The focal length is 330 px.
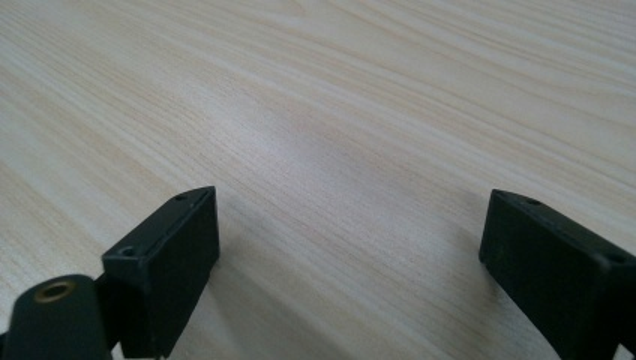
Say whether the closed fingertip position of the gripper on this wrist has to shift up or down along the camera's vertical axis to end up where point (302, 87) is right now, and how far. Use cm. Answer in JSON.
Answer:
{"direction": "up", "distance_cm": 4.6}

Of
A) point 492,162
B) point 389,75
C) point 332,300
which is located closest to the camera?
point 332,300

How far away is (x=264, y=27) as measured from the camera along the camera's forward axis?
15.8 cm

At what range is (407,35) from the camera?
154 millimetres

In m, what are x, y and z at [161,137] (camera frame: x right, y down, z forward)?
(-0.063, -0.017, 0.131)

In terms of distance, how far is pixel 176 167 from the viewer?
124mm

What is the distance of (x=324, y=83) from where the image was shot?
141 mm

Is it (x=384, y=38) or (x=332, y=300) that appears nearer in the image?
(x=332, y=300)

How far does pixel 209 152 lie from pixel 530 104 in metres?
0.132

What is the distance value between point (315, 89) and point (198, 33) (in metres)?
0.068

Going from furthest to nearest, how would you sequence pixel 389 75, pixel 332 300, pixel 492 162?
1. pixel 389 75
2. pixel 492 162
3. pixel 332 300

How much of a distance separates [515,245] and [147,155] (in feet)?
0.416

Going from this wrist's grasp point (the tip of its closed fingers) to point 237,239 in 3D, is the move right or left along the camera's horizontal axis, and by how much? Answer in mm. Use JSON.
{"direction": "left", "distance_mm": 36}

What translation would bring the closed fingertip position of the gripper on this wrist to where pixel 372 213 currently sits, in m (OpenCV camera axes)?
(0.010, 0.005, 0.002)

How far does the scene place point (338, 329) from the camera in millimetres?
98

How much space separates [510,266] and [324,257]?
5.3cm

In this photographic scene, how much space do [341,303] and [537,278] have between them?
0.053 m

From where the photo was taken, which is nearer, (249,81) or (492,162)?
(492,162)

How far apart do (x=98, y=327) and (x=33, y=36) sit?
0.606 ft

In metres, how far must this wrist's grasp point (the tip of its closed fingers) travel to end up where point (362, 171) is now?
0.015

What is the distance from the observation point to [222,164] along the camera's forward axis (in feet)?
0.408

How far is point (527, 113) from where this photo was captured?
13.2 centimetres

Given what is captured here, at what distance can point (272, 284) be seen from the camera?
0.342ft

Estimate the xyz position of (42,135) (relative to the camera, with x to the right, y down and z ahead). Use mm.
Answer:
(-112, -18, 132)

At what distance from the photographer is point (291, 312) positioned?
0.100 meters

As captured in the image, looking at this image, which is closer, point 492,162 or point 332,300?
point 332,300

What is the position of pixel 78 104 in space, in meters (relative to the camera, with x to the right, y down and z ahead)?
(-0.103, -0.033, 0.140)
